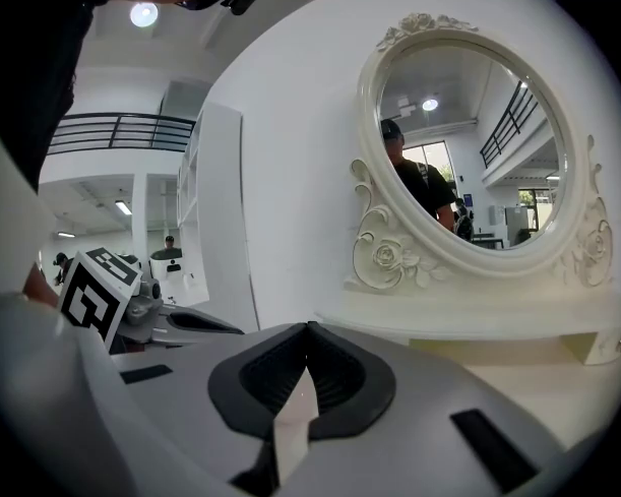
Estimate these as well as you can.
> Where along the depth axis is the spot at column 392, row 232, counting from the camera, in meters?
roughly 0.295 meters
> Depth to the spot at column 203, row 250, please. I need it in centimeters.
roughly 63.3 centimeters
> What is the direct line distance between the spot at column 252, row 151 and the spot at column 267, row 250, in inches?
roughly 20.7 inches
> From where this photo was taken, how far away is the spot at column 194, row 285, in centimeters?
roughly 89.0 centimeters
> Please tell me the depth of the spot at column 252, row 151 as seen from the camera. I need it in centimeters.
roughly 69.6 centimeters
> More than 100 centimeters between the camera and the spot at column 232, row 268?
no
